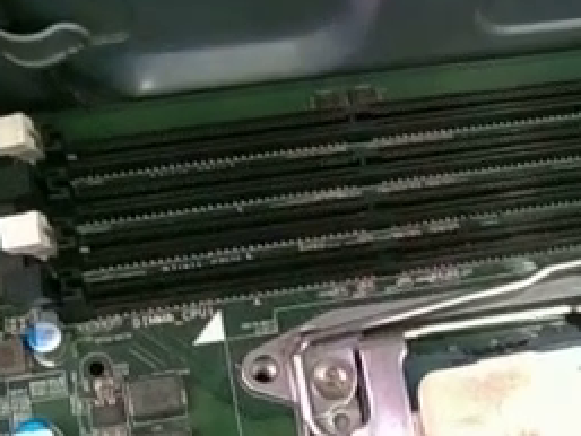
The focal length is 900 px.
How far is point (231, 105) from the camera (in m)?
0.192
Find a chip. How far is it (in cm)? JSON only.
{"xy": [154, 398], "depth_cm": 16.9}
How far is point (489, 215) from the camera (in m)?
0.192
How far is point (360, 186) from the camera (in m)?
0.190
